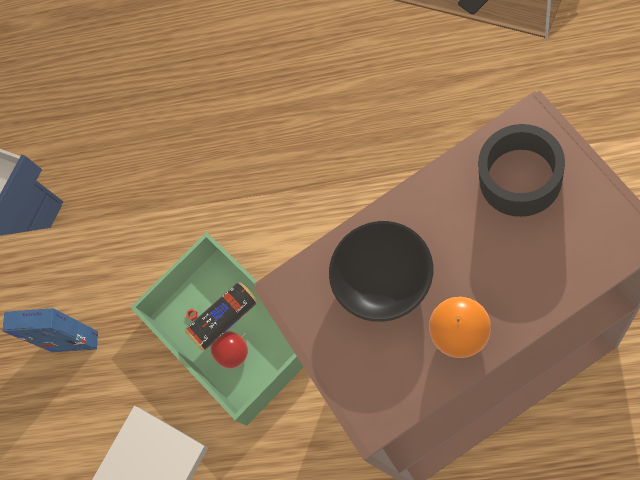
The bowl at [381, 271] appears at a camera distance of 3.3 feet.
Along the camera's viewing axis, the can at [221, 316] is 5.0 feet out.
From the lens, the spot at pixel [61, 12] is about 10.0 feet away.
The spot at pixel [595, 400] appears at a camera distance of 4.8 feet.
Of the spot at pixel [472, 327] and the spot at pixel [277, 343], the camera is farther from the spot at pixel [277, 343].
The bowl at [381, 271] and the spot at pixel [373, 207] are 0.3 feet apart.
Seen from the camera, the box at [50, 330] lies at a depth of 5.0 feet.
